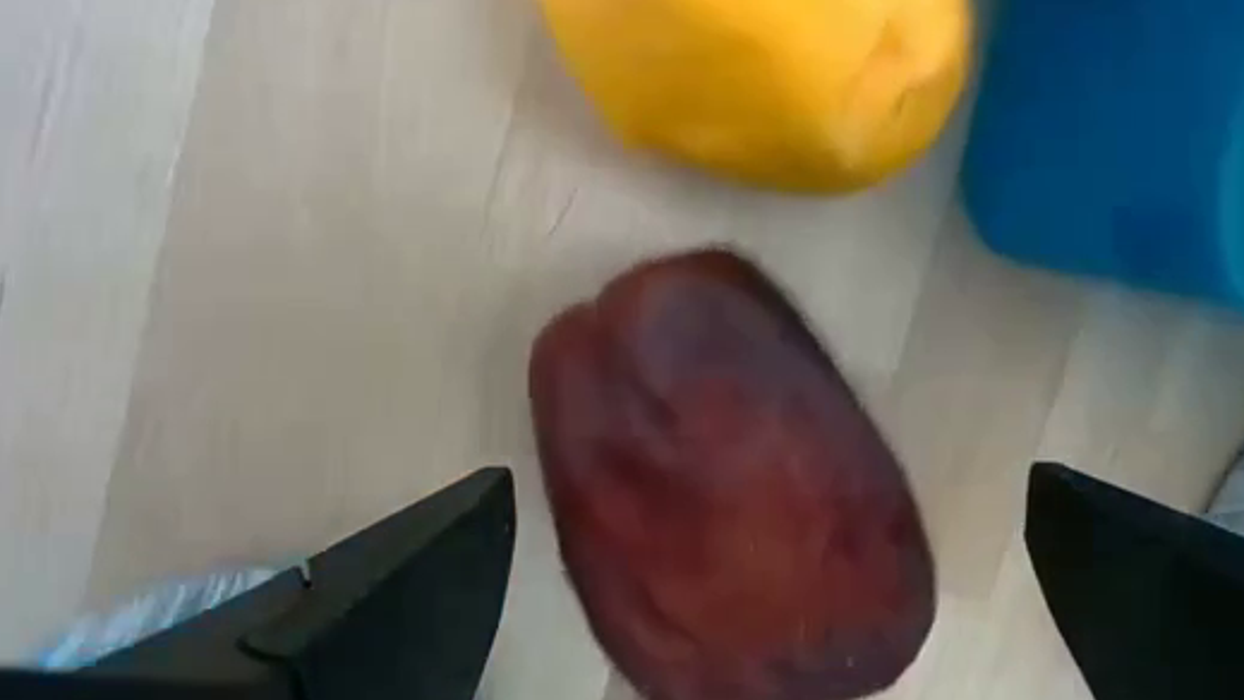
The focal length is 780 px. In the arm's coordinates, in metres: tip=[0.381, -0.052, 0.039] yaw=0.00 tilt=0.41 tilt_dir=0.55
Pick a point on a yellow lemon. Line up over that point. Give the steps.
Yellow lemon: at (758, 46)
Going straight down, the gripper lands at: (737, 467)
Gap right in the picture ~ -0.002 m
Gap up in the picture ~ 0.060 m
Picture right, in the arm's axes = (cos(yaw), sin(yaw)) = (cos(0.00), sin(0.00)) = (1.000, 0.000)
Picture up, in the arm's axes = (-sin(yaw), cos(yaw)) = (0.000, 1.000)
Move = gap right * picture right + gap up * picture up = -0.002 * (1.000, 0.000) + 0.060 * (0.000, 1.000) = (-0.002, 0.060) m
New position = tip + move = (0.381, -0.052) + (-0.002, 0.060) = (0.379, 0.008) m
Distance to move = sqrt((-0.002)**2 + 0.060**2) = 0.060 m
Already lined up (within 0.02 m)? 0.060 >= 0.02, so no
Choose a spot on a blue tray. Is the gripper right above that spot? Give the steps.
Blue tray: at (1238, 104)
Going straight down, the gripper lands at: (737, 467)
Gap right in the picture ~ 0.064 m
Gap up in the picture ~ 0.054 m
Picture right, in the arm's axes = (cos(yaw), sin(yaw)) = (cos(0.00), sin(0.00)) = (1.000, 0.000)
Picture up, in the arm's axes = (-sin(yaw), cos(yaw)) = (0.000, 1.000)
Move = gap right * picture right + gap up * picture up = 0.064 * (1.000, 0.000) + 0.054 * (0.000, 1.000) = (0.064, 0.054) m
New position = tip + move = (0.381, -0.052) + (0.064, 0.054) = (0.445, 0.002) m
Distance to move = sqrt(0.064**2 + 0.054**2) = 0.084 m
Lined up (within 0.02 m)? 0.084 >= 0.02, so no
